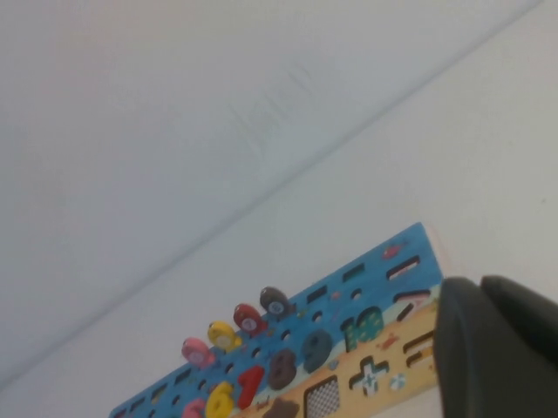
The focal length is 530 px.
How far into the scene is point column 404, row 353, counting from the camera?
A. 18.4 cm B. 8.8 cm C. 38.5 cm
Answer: C
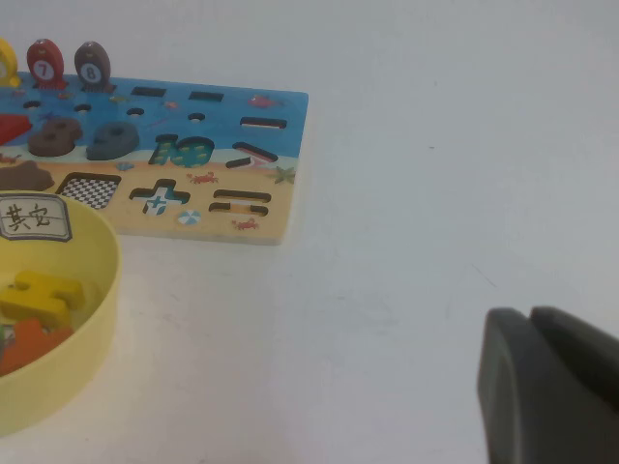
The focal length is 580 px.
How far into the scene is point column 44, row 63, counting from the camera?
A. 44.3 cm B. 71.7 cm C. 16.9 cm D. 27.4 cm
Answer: A
